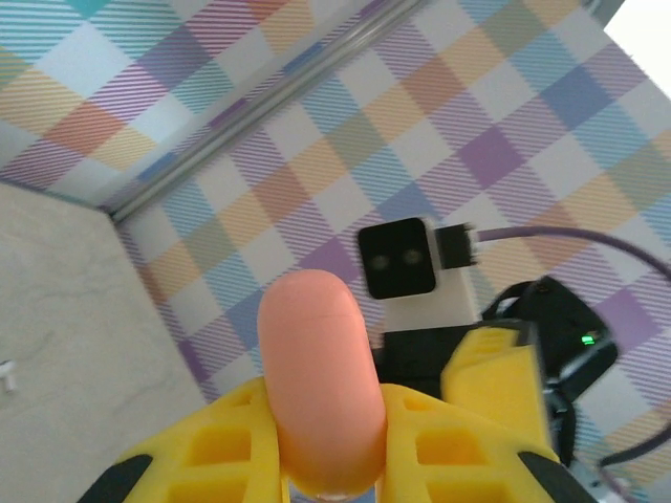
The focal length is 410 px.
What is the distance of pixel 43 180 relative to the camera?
66.0 centimetres

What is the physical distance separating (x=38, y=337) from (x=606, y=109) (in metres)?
0.933

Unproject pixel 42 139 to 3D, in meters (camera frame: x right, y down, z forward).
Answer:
(-0.419, -0.165, 0.594)

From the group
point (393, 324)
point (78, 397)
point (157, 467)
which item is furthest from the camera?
point (78, 397)

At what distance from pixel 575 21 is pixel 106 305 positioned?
3.096 feet

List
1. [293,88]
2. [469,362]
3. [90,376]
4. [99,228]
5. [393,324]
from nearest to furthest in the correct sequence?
[469,362]
[393,324]
[90,376]
[99,228]
[293,88]

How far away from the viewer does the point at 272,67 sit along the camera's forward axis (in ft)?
2.484

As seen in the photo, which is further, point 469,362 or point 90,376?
point 90,376

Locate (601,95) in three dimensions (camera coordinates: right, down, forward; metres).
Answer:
(0.482, -0.279, 0.722)

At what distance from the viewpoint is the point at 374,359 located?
22.4 cm

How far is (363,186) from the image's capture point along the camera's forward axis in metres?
0.780

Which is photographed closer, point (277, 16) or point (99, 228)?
point (277, 16)

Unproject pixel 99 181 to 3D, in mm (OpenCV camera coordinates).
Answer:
(-420, -130, 744)

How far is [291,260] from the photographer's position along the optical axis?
78.8 centimetres

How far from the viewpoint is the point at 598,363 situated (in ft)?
0.856

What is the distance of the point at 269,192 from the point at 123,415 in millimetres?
462

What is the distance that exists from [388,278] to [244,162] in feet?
2.192

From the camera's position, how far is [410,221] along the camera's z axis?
216mm

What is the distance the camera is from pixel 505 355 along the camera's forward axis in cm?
13.7

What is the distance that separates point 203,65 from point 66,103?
209 millimetres

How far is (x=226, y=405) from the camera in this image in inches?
3.08

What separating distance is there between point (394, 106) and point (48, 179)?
61.6cm

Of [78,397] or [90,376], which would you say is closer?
[78,397]
